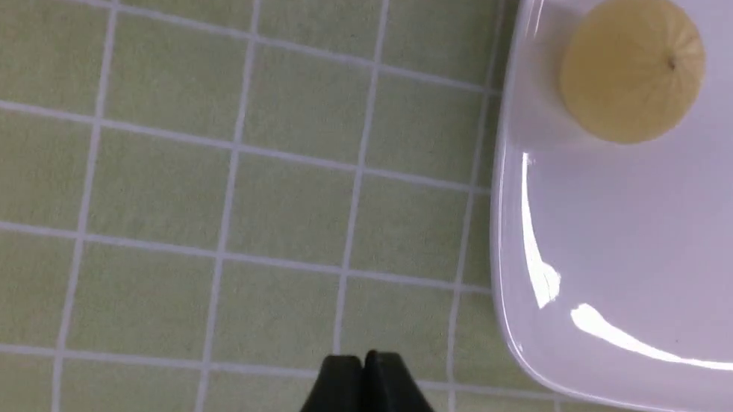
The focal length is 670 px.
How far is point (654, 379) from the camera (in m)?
0.293
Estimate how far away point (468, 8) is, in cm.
27.3
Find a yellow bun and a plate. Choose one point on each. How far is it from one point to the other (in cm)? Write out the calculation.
Yellow bun: at (635, 57), depth ≈ 24.0 cm
Plate: at (648, 232), depth ≈ 28.7 cm
Offset in the image plane ≈ 6.8 cm
Depth offset = 28.7 - 24.0 = 4.7 cm
Straight-line distance = sqrt(offset in the image plane^2 + depth offset^2) = sqrt(6.8^2 + 4.7^2) = 8.3 cm
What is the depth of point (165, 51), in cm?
24.5
